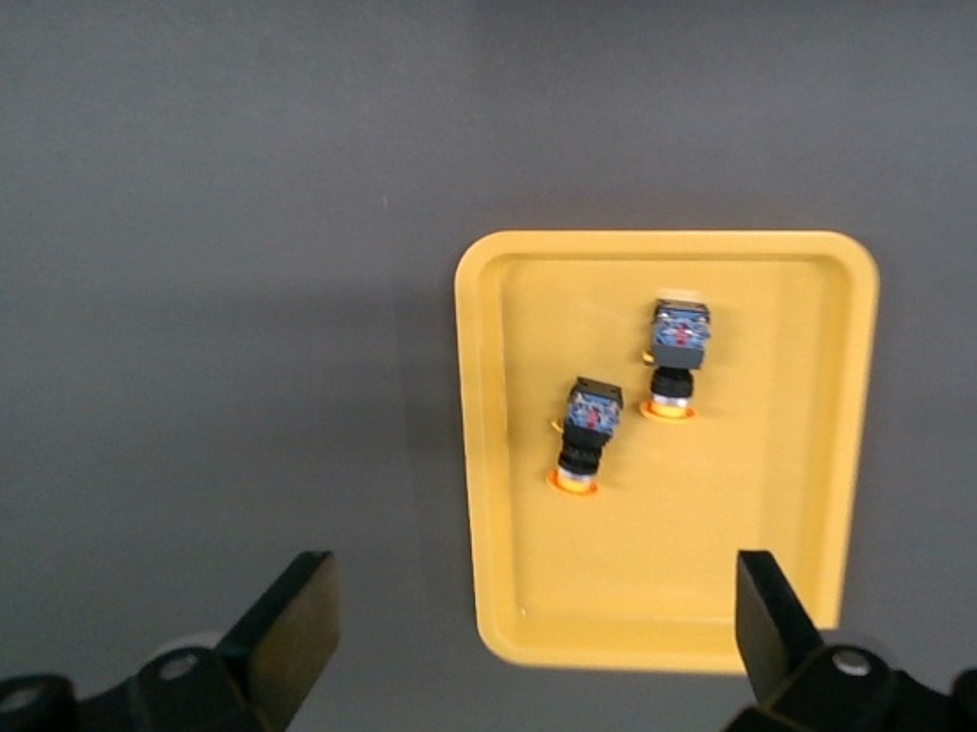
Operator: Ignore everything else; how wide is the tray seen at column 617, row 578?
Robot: 26.7 cm.
